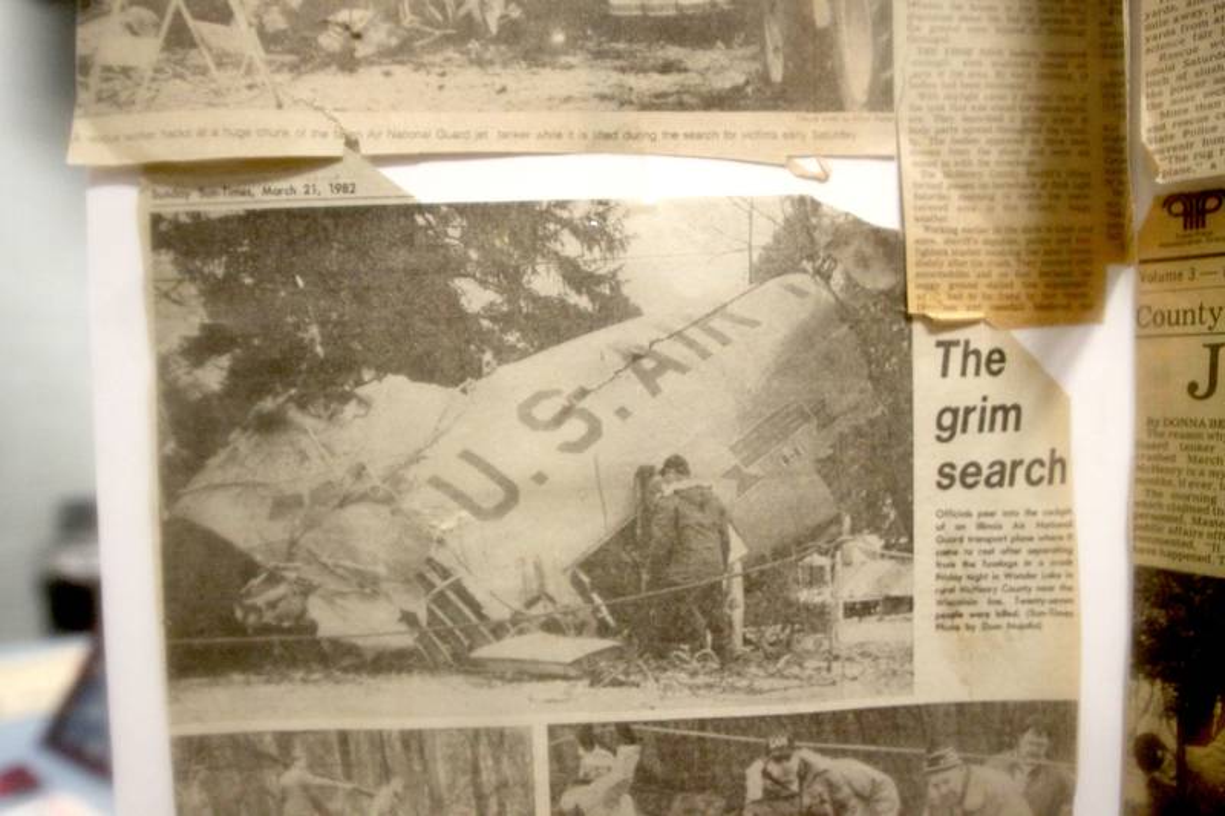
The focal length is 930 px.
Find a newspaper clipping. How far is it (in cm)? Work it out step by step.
Location: (596, 510)
Opposite edges: (160, 426), (1071, 594)
Size in pixels = √((1071 - 160)² + (594 - 426)²) = 926 px
Physical size ≈ 29.0 cm
Distance from the camera = focal length · physical size / size in pixels = 930 · 29.0 / 926 = 29.1 cm
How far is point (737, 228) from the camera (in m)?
0.292
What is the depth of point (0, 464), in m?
0.296
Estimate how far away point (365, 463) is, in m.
0.287
